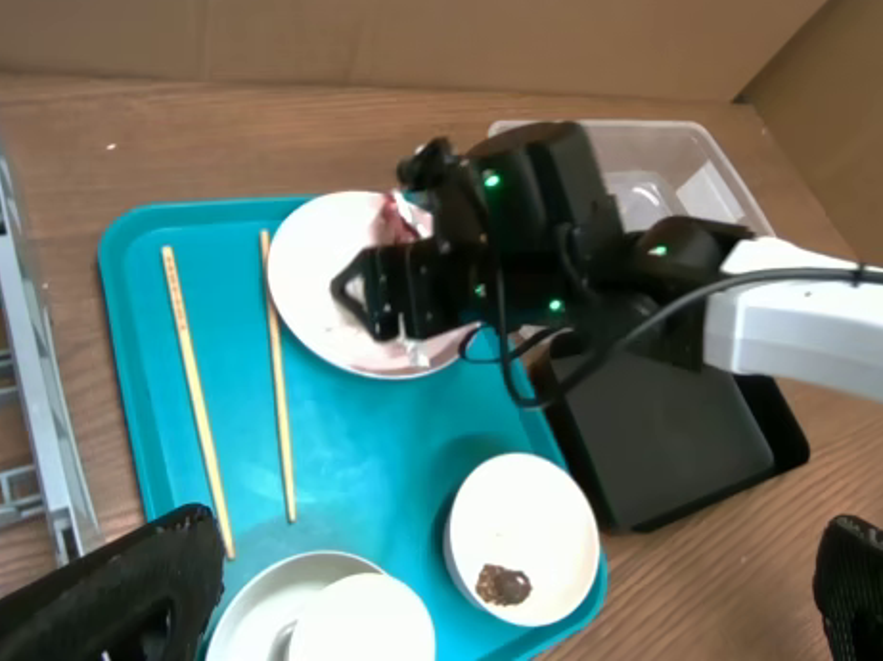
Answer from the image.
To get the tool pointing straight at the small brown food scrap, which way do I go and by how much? left 0.5 inches, then down 11.8 inches
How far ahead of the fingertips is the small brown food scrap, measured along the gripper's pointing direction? roughly 9.7 inches
